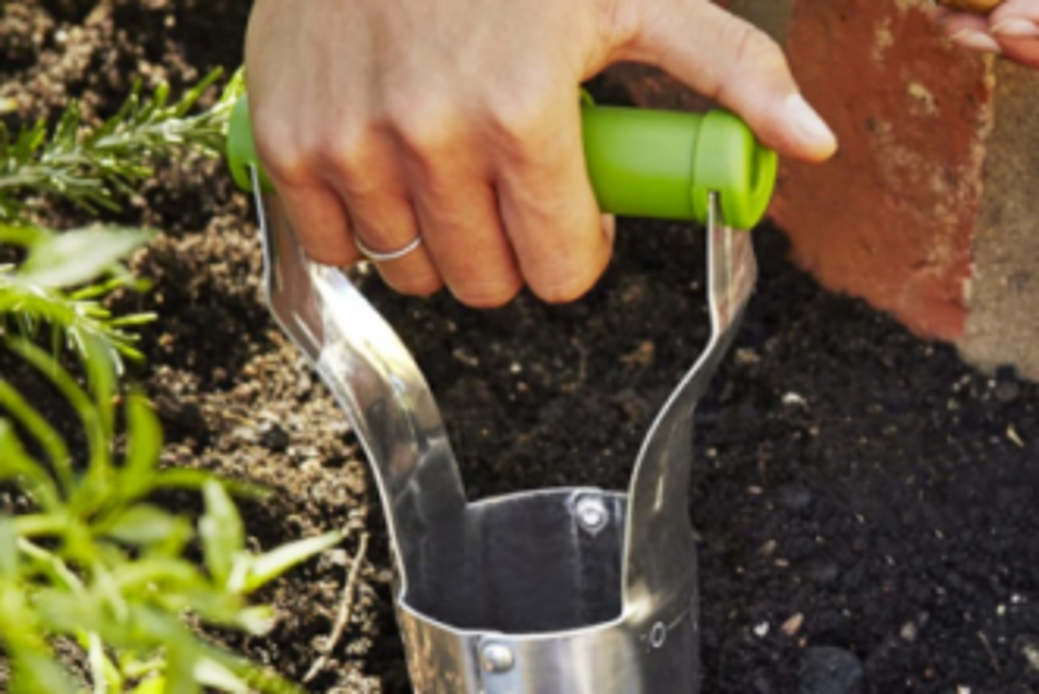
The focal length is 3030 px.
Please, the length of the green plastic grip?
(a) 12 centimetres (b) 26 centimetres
(a) 12 centimetres
